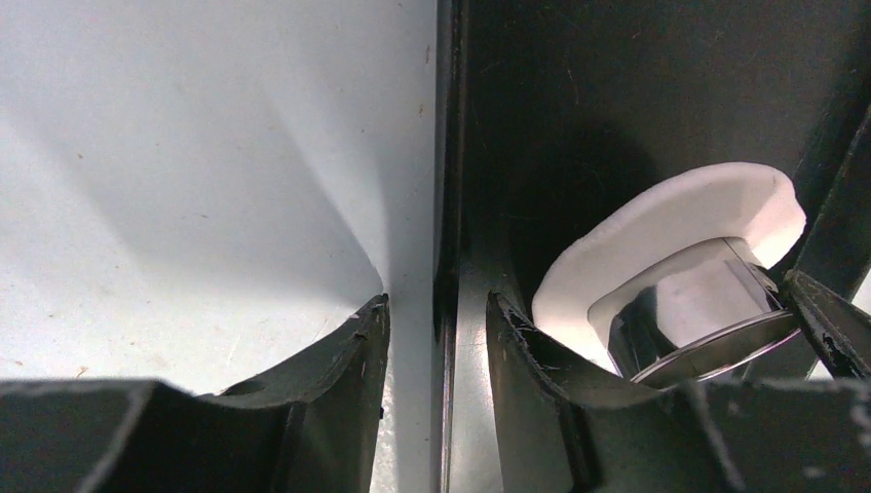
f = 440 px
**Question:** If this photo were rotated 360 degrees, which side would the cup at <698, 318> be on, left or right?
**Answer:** right

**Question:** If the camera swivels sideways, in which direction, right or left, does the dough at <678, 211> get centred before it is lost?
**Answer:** right

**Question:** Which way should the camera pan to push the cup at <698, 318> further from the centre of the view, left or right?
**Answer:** left

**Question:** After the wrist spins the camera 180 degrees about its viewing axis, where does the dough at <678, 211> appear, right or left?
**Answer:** left

